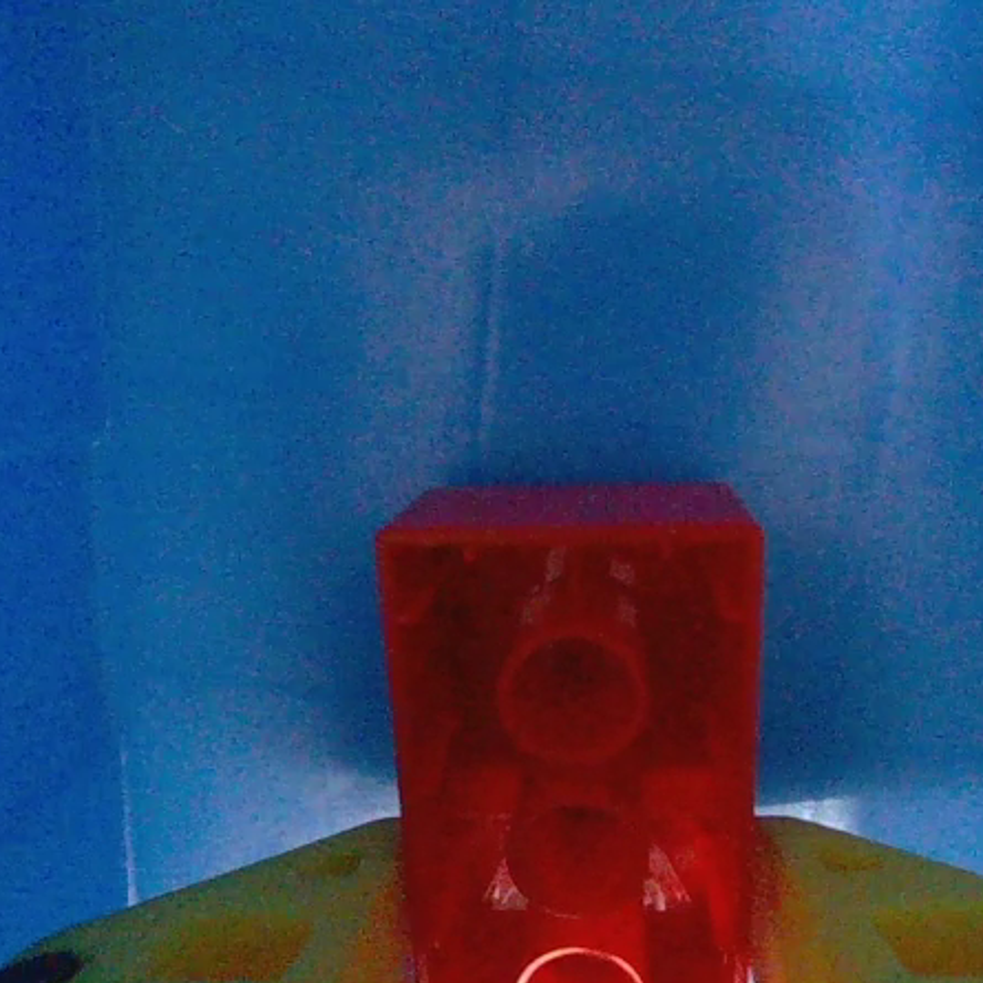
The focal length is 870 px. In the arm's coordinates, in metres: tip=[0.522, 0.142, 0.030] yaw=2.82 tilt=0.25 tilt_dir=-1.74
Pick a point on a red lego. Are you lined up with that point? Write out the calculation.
Red lego: pixel (571, 730)
Spot straight below the gripper: (586, 860)
Gap right in the picture ~ -0.001 m
Gap up in the picture ~ 0.020 m
Picture right, in the arm's axes = (cos(yaw), sin(yaw)) = (cos(2.82), sin(2.82)) = (-0.949, 0.316)
Picture up, in the arm's axes = (-sin(yaw), cos(yaw)) = (-0.316, -0.949)
Move = gap right * picture right + gap up * picture up = -0.001 * (-0.949, 0.316) + 0.020 * (-0.316, -0.949) = (-0.005, -0.019) m
Target = tip + move = (0.522, 0.142) + (-0.005, -0.019) = (0.517, 0.123) m
Distance to move = sqrt((-0.005)**2 + (-0.019)**2) = 0.01965 m
Lined up (within 0.02 m)? 0.01965 < 0.02, so yes
